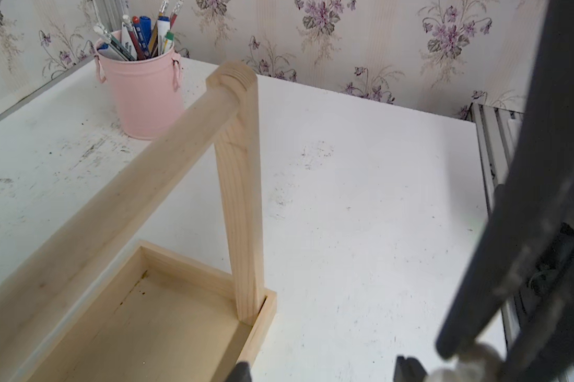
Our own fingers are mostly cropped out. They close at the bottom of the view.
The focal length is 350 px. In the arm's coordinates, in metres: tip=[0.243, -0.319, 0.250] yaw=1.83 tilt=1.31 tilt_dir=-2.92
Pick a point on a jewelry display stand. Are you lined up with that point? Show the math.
Jewelry display stand: at (137, 192)
Where the gripper would land if lowered vertically: below the image
Gap right in the image ≈ -0.069 m
Gap up in the image ≈ 0.055 m
Image right, in the arm's axes = (cos(yaw), sin(yaw)) = (cos(1.83), sin(1.83)) = (-0.256, 0.967)
Image up, in the arm's axes = (-sin(yaw), cos(yaw)) = (-0.967, -0.256)
Move = gap right × image right + gap up × image up = -0.069 × (-0.256, 0.967) + 0.055 × (-0.967, -0.256) = (-0.036, -0.081) m
Goal = tip + move = (0.243, -0.319) + (-0.036, -0.081) = (0.207, -0.400) m
Length of the move = √((-0.036)² + (-0.081)²) = 0.089 m
Lined up (within 0.02 m)? 0.089 ≥ 0.02, so no
